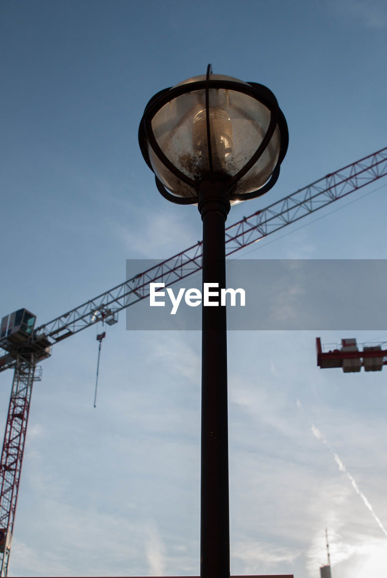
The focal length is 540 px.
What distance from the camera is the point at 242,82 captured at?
2.67 meters

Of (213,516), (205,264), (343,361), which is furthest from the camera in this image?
(343,361)

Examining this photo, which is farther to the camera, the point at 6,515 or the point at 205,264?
the point at 6,515

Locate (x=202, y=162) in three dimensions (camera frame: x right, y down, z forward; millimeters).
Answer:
(47, -650, 2773)

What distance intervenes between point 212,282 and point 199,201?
501mm

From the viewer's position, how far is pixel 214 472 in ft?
7.17

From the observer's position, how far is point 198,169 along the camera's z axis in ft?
9.21

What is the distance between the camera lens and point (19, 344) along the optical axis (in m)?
44.4

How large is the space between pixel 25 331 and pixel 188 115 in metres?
43.5

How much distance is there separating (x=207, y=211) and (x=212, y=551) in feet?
5.22

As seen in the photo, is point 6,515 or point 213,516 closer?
point 213,516

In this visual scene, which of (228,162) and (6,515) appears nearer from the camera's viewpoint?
(228,162)

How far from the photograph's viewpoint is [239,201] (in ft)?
9.63

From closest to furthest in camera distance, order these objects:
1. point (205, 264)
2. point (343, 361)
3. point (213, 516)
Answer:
1. point (213, 516)
2. point (205, 264)
3. point (343, 361)

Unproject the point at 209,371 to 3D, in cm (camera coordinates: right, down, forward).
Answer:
(7, 37, 239)

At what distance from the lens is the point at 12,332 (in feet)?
142

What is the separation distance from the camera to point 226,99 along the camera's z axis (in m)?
2.69

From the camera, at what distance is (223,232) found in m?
2.75

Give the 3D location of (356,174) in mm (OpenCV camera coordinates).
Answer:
(14037, -9862, 46363)

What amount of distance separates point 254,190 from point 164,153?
528 millimetres

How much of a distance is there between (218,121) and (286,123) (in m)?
0.37

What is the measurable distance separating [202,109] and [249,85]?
0.84 feet

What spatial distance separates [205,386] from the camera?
7.73 feet
